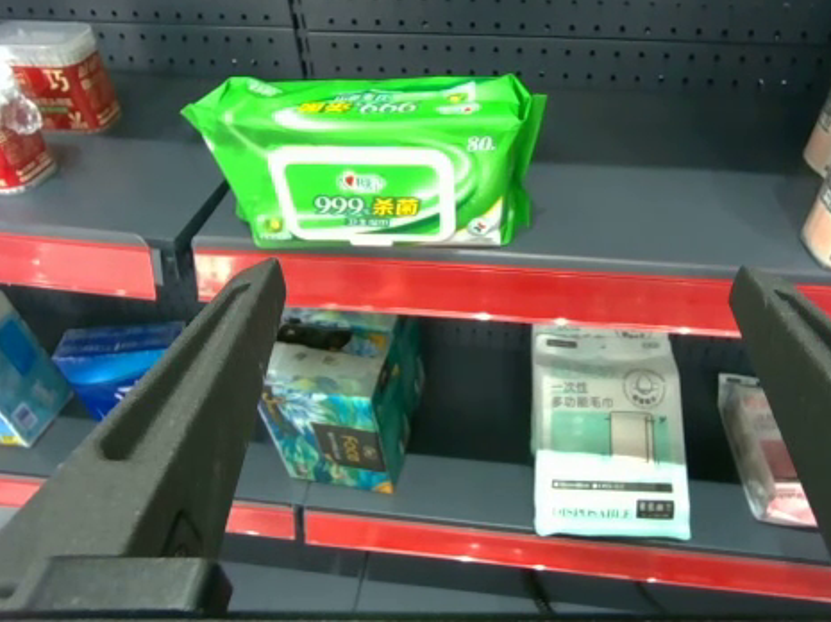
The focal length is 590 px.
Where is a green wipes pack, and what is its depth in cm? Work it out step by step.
Position in the image: (367, 163)
Endpoints: (219, 162), (530, 160)
Size in pixels = sqrt((530 - 219)^2 + (162 - 160)^2) = 311 px
Real size ≈ 19.5 cm
Depth = focal length * real size / size in pixels = 590 * 19.5 / 311 = 37.0 cm
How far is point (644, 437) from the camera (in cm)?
66.9
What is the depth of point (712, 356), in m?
0.834
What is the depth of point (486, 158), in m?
0.356
